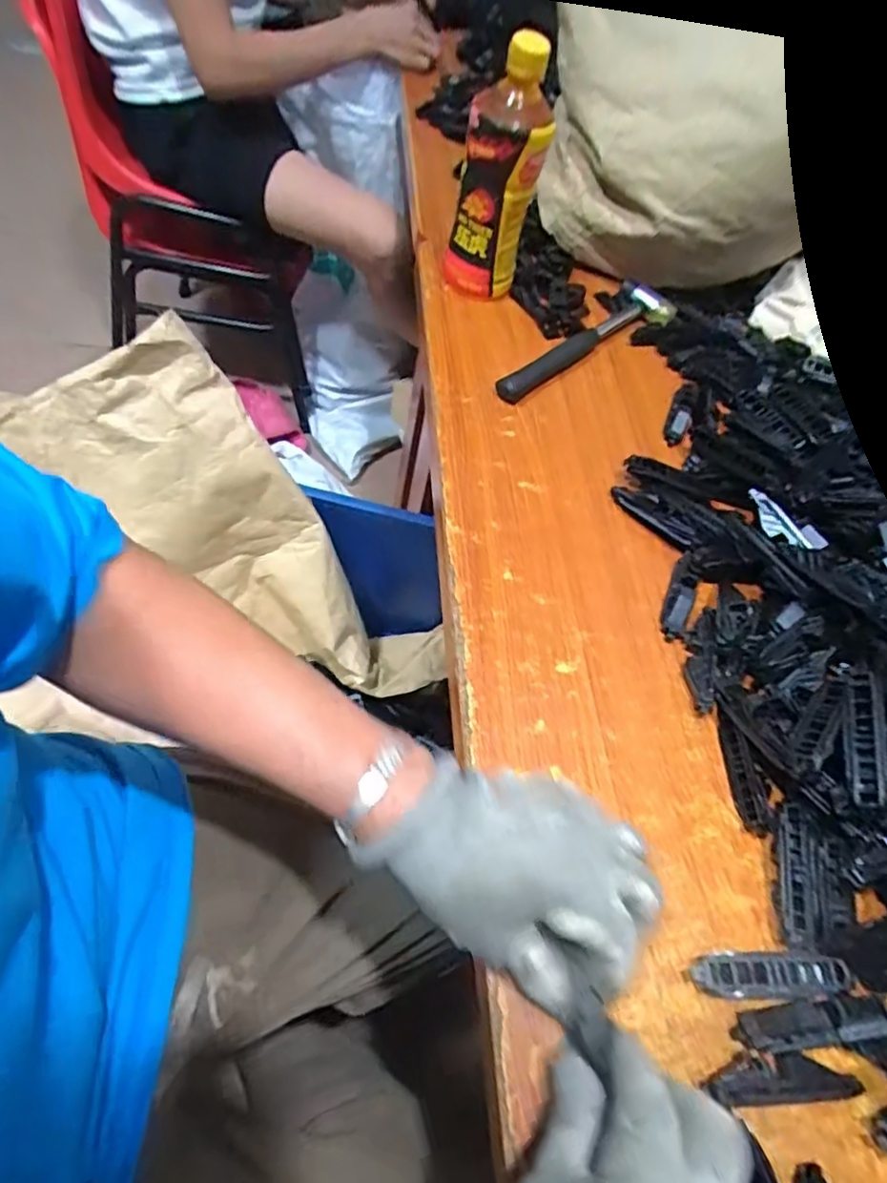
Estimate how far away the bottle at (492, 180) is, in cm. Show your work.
Edges: (528, 28), (480, 298)
Physical size: about 24.9 cm
Size in pixels = sqrt((528 - 480)^2 + (298 - 28)^2) = 274 px
Focal length: about 640 px
Depth = focal length * physical size / size in pixels = 640 * 24.9 / 274 = 58.2 cm
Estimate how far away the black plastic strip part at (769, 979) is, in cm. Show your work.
Edges: (688, 975), (852, 976)
Physical size: about 8.6 cm
Size in pixels = sqrt((852 - 688)^2 + (976 - 975)^2) = 164 px
Depth = focal length * physical size / size in pixels = 640 * 8.6 / 164 = 33.6 cm
